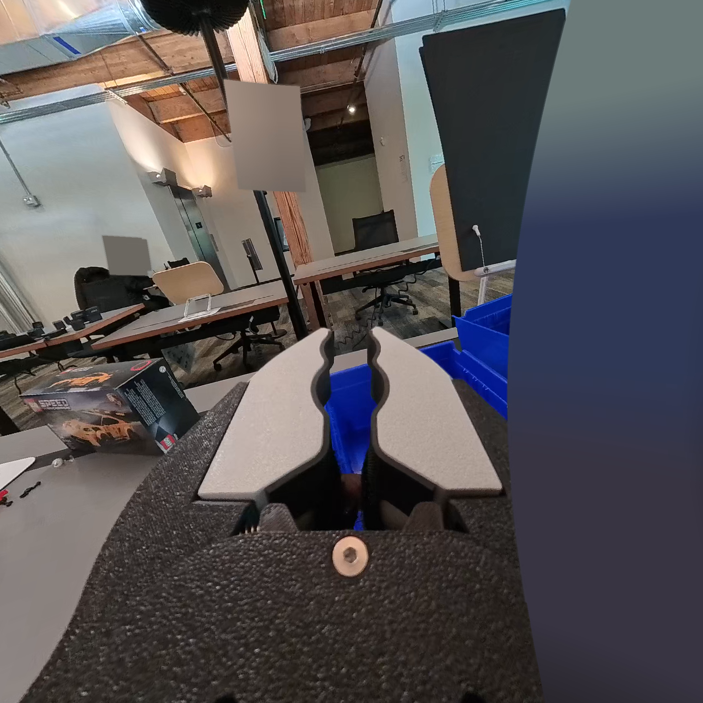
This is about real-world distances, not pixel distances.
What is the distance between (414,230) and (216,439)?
515.4 cm

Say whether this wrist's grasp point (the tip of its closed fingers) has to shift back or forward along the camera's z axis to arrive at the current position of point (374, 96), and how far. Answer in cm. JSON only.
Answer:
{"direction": "forward", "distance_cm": 485.6}

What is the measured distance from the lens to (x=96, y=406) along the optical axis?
47.2 centimetres

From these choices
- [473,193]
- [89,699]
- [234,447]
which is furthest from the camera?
[473,193]

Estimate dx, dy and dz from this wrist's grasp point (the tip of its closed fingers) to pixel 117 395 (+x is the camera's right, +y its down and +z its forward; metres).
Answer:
(-0.352, 0.076, 0.300)

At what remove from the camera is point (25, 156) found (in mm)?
3666

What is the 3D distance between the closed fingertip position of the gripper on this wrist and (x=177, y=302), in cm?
204.7

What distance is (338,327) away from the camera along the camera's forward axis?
10.377ft

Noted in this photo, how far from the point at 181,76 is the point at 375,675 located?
16.581 feet

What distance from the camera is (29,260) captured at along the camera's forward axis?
4081mm

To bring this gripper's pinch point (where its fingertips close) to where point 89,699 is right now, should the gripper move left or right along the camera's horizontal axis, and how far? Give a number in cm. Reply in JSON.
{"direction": "left", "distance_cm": 3.2}

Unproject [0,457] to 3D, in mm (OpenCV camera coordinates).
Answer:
(-736, 223, 619)

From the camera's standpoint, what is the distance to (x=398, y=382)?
0.094 meters

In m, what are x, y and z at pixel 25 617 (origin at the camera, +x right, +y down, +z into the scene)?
(-0.337, 0.275, 0.305)

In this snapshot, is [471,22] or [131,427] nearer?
[131,427]

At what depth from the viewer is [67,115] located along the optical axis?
356.3 centimetres

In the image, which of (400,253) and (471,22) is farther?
(471,22)

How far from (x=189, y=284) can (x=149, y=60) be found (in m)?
3.792

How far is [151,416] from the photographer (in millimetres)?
481

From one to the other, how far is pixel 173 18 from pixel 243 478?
6.212 feet

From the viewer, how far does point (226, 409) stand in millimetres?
85

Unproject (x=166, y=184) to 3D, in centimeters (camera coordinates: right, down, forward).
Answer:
(-291.7, -262.8, 464.8)

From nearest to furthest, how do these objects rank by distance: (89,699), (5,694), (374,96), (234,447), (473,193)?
(89,699)
(234,447)
(5,694)
(473,193)
(374,96)

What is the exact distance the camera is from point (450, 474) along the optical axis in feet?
0.219

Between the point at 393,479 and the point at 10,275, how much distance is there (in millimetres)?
6357

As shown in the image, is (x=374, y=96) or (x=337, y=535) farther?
(x=374, y=96)

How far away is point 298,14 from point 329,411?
5572mm
